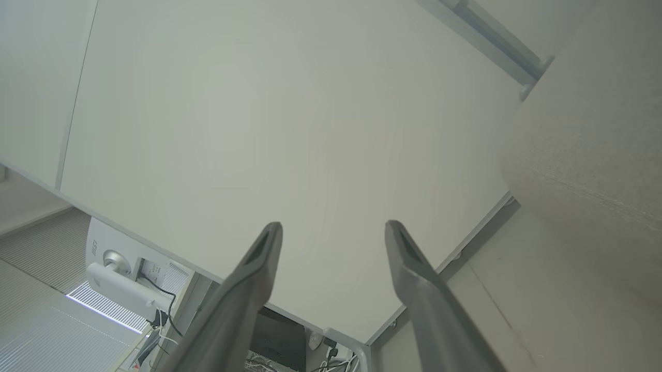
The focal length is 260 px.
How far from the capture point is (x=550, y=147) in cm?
29.9

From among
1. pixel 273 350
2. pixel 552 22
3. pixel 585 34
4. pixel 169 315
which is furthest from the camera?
pixel 273 350

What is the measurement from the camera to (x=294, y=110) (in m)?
0.67

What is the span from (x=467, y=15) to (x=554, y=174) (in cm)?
48.2

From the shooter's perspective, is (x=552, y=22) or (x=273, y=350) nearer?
(x=552, y=22)

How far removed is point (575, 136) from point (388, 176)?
45.1cm

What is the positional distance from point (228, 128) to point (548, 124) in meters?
0.66

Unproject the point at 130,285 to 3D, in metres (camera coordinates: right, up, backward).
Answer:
(-0.784, -0.398, -0.999)

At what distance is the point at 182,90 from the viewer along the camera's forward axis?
0.66 m

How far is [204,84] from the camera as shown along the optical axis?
655 mm

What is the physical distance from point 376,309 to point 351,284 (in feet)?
0.42

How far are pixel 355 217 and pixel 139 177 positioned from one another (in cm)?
63.8

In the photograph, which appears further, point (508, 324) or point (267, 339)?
point (267, 339)

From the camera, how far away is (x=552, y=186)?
0.960 feet

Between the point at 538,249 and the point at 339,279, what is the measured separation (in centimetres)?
53.9

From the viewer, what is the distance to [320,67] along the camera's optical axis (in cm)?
63.2

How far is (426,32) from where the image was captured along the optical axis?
0.59 m

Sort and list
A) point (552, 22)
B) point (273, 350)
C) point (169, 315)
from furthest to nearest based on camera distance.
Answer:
point (273, 350) → point (169, 315) → point (552, 22)

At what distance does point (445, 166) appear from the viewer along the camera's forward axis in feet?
2.25

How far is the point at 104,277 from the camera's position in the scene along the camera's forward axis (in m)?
1.00

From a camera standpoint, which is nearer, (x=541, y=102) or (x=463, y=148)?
(x=541, y=102)

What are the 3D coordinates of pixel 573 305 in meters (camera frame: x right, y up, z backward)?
(0.477, -0.235, -0.479)

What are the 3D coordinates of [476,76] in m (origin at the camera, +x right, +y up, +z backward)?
(0.357, 0.263, -0.613)
